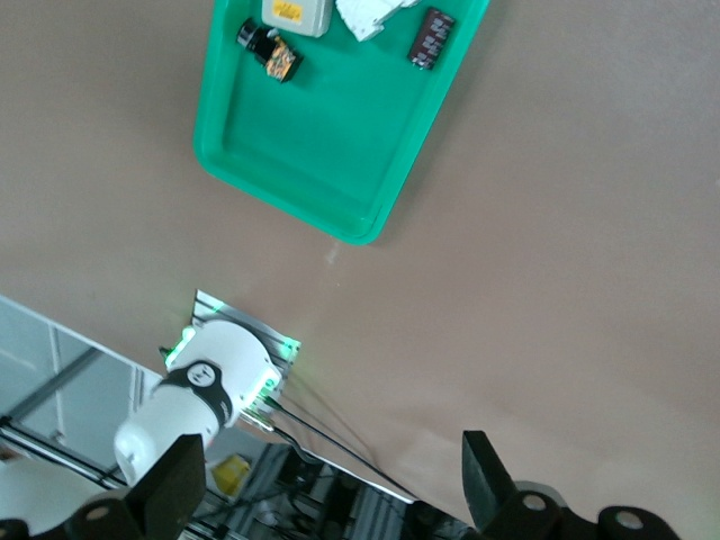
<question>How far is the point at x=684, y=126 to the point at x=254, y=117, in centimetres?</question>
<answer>47.0</answer>
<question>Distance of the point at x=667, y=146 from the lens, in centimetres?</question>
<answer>43.7</answer>
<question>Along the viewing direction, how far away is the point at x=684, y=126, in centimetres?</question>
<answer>42.4</answer>
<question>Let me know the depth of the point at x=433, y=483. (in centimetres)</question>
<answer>82.0</answer>
